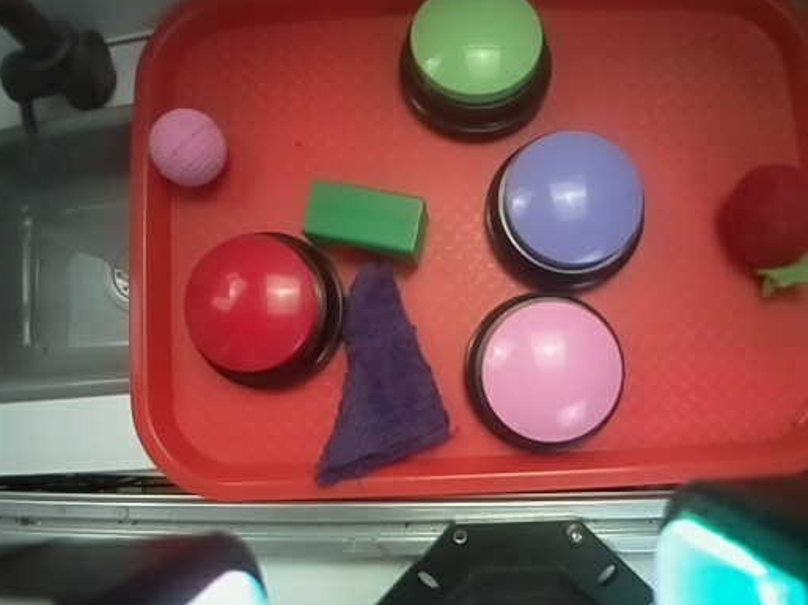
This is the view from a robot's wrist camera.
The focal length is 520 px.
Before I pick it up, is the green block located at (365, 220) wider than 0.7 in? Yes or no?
Yes.
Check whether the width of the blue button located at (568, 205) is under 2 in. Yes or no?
No.
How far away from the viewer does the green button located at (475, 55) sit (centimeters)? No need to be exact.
26 cm.
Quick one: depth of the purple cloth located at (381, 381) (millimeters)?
277 mm.
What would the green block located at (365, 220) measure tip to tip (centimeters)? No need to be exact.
6 cm.
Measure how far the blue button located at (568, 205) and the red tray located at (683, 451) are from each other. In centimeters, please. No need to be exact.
15 cm.
